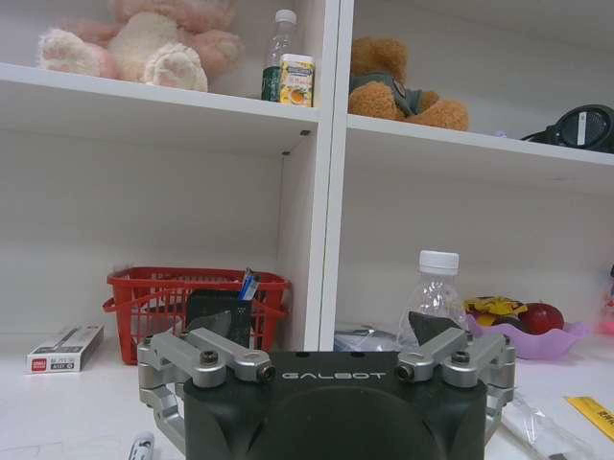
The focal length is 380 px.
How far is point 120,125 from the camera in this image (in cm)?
52.9

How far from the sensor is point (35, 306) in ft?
1.981

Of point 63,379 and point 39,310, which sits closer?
point 63,379

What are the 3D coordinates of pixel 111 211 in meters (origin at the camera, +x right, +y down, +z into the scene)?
(-0.321, -0.037, 0.631)

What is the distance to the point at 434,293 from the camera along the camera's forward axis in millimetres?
311

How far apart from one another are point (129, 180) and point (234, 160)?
0.183m

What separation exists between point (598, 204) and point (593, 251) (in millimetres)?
112

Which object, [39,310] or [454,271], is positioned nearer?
[454,271]

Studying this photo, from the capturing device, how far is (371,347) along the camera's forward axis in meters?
0.493

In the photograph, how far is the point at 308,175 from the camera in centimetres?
50.8

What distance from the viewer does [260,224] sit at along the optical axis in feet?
2.271

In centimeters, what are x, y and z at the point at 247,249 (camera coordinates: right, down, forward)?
(-9.8, 3.0, 68.6)

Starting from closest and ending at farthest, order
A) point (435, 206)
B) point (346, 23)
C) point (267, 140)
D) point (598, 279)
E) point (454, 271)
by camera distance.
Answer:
point (454, 271)
point (346, 23)
point (267, 140)
point (435, 206)
point (598, 279)

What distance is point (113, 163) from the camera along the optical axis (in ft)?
2.072

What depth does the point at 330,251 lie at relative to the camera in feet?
1.556

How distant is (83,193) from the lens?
621mm

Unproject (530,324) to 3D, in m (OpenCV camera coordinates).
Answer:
(0.427, 0.171, 0.695)

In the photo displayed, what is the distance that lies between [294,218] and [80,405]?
350mm

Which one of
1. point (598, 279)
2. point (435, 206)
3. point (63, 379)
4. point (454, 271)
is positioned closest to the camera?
point (454, 271)

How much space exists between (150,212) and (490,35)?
795 millimetres

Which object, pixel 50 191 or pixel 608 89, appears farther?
pixel 608 89

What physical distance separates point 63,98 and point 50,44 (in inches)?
2.37

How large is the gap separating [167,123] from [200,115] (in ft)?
0.228
